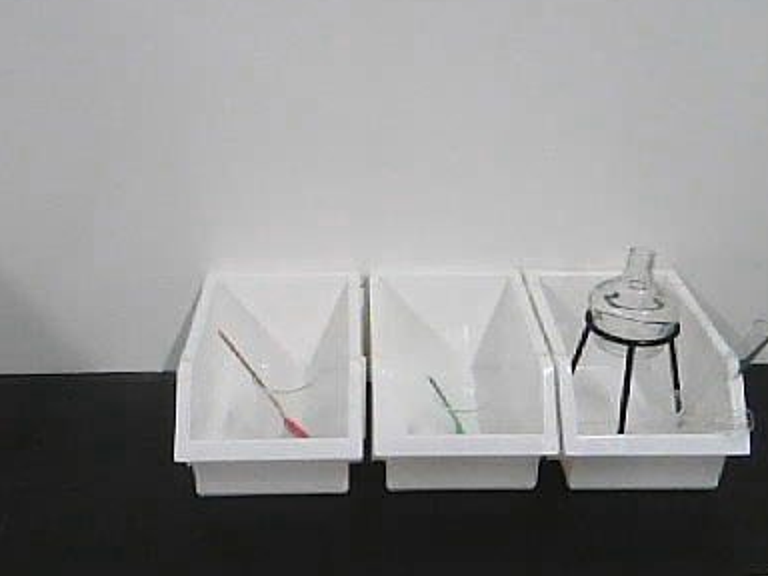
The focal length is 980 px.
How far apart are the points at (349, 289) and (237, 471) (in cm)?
23.6
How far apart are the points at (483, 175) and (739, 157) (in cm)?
25.2
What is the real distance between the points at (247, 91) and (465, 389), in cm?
36.3
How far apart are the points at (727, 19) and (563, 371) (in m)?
0.368
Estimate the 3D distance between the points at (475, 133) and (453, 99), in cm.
3.9
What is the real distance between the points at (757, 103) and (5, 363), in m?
0.802
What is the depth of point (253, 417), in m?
0.947
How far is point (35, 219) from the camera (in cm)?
96.1
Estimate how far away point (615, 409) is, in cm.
95.9
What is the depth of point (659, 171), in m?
0.959
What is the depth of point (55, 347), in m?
1.016
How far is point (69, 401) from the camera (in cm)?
98.8
